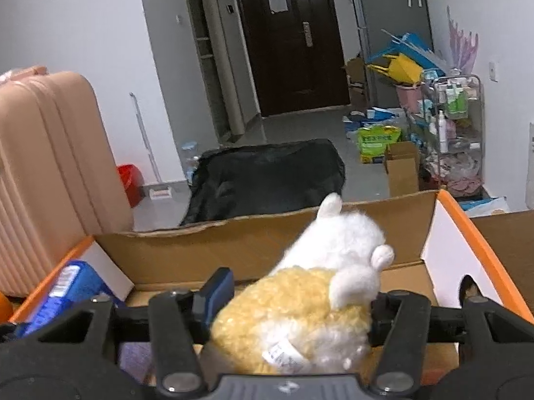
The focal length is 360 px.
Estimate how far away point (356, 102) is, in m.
4.12
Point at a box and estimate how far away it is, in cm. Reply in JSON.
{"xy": [400, 159], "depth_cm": 183.4}
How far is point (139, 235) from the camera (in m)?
0.31
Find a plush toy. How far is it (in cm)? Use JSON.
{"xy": [303, 319], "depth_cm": 10.7}
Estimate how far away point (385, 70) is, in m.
2.33
